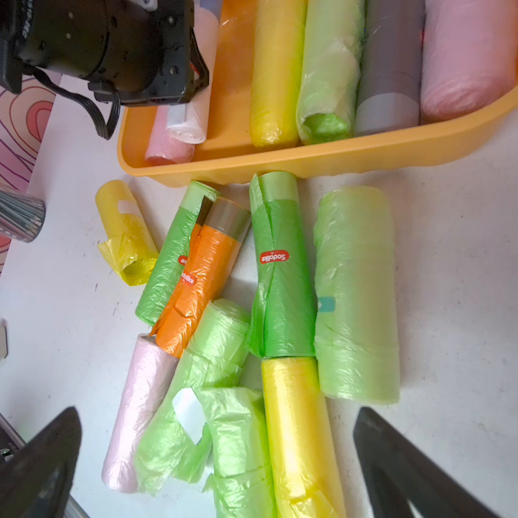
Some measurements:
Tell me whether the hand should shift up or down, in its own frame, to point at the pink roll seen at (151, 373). down
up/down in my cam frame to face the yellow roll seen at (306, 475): down
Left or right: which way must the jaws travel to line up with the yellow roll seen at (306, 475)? right
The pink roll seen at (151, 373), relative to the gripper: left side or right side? left
